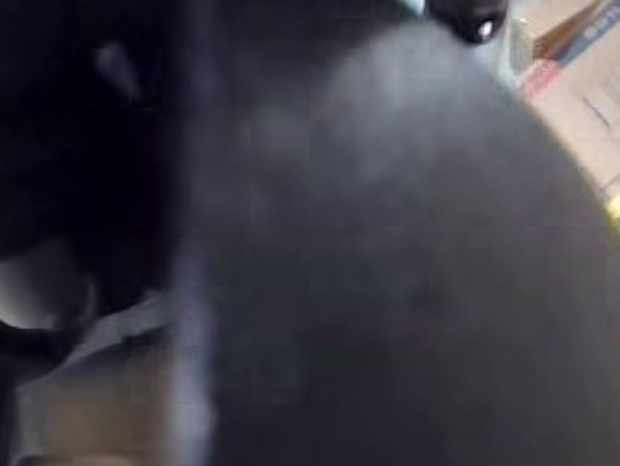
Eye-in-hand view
### I'm wondering how far the surface at (271, 56) is from the surface at (409, 251).
2.8 cm

### The surface at (15, 335) is how far from the camera?
11.9 cm

### How far back from the lens is the surface at (271, 56)?
6.6 cm

### From the camera, how far is the surface at (409, 251)?
7.4 cm

### Any idea how far the surface at (589, 242) is from the surface at (344, 279)?
3.4 cm

### Quick sanity check: the surface at (344, 279) more than 11 cm out from the camera? Reply YES or NO.
NO

